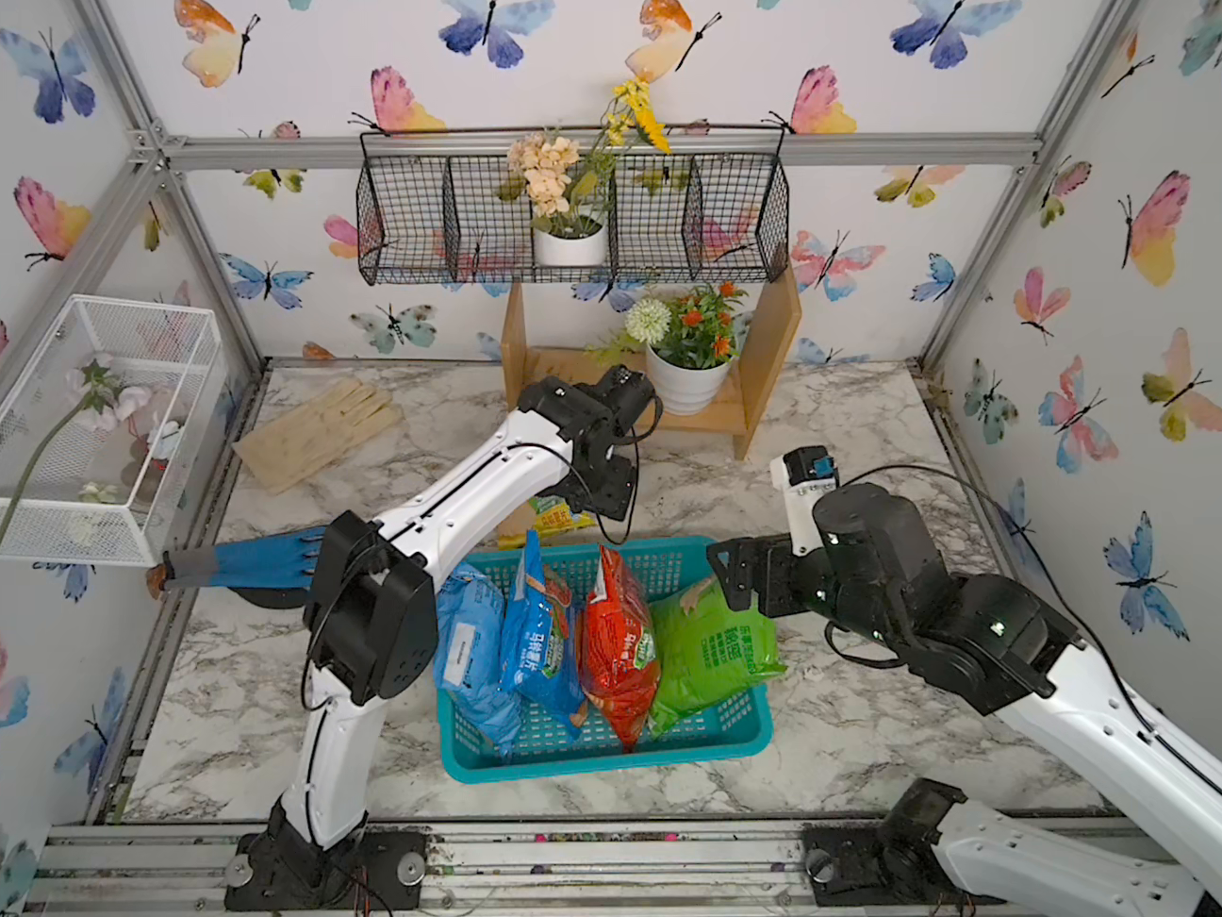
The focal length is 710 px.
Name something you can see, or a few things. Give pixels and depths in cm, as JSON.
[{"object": "pink artificial flower stem", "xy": [104, 399], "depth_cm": 76.1}]
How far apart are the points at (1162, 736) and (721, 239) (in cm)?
77.2
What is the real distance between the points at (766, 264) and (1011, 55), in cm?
36.9
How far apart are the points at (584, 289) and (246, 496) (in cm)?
61.3
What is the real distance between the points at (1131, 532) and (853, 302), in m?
0.494
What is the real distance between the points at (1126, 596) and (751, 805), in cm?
50.8
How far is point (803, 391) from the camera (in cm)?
120.0
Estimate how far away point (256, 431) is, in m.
1.137
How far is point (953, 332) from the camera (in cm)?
119.3
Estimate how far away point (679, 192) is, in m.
0.980
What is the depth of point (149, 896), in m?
0.751
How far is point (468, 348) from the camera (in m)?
1.220
